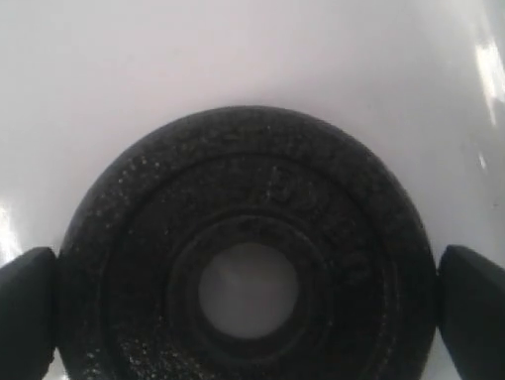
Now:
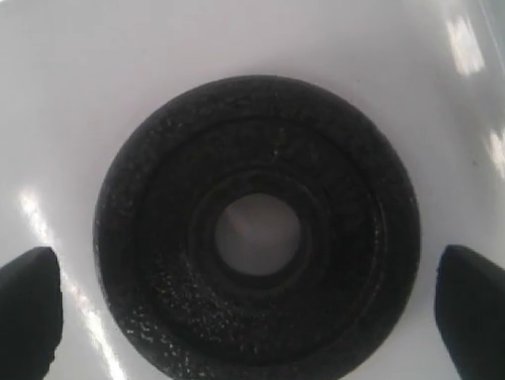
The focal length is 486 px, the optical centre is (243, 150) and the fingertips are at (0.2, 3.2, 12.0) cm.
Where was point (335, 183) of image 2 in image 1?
[337, 229]
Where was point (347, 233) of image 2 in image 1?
[352, 288]
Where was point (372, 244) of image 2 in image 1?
[382, 300]
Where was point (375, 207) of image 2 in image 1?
[384, 257]
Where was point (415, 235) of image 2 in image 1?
[430, 290]
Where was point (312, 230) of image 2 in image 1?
[312, 285]
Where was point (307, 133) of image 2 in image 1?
[304, 171]
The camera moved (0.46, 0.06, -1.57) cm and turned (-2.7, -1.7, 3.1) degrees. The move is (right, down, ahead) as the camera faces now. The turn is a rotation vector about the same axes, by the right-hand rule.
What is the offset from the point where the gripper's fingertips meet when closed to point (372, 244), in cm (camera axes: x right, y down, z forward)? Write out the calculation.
Same point in image 1: (382, 300)
Lens distortion: small
Corrected for the turn = (382, 300) rotated by (2.7, 1.7, -3.1) degrees = (403, 268)
Shift in x = 403 - 372 = 31 px
Pixels from centre = 403 - 243 = 160 px
Depth = (focal length × move right - pixels from centre × move ahead) / shift = (486 × 0.46 - 160 × (-1.57)) / 31 = (223.56 - (-251.2)) / 31 = 474.76 / 31 = 15.3 cm
Right of the camera = (x - centre x) × depth / focal length = (372 - 243) × 15.3 / 486 = 4.1 cm
Down from the camera = (y - centre y) × depth / focal length = (244 - 150) × 15.3 / 486 = 3.0 cm
From the fingertips = (right, down, depth) - fingertips = (4.1, 3.0, 15.3) - (0.2, 3.2, 12.0) = (3.9, -0.2, 3.3) cm
Would the fingertips close on that exact spot? no
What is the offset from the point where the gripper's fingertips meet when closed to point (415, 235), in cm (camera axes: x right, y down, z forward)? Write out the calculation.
Same point in image 1: (430, 290)
Lens distortion: small
Corrected for the turn = (430, 290) rotated by (2.7, 1.7, -3.1) degrees = (451, 256)
Shift in x = 451 - 415 = 36 px
Pixels from centre = 451 - 243 = 208 px
Depth = (focal length × move right - pixels from centre × move ahead) / shift = (486 × 0.46 - 208 × (-1.57)) / 36 = (223.56 - (-326.56)) / 36 = 550.12 / 36 = 15.3 cm
Right of the camera = (x - centre x) × depth / focal length = (415 - 243) × 15.3 / 486 = 5.4 cm
Down from the camera = (y - centre y) × depth / focal length = (235 - 150) × 15.3 / 486 = 2.7 cm
From the fingertips = (right, down, depth) - fingertips = (5.4, 2.7, 15.3) - (0.2, 3.2, 12.0) = (5.2, -0.5, 3.3) cm
Would the fingertips close on that exact spot? no
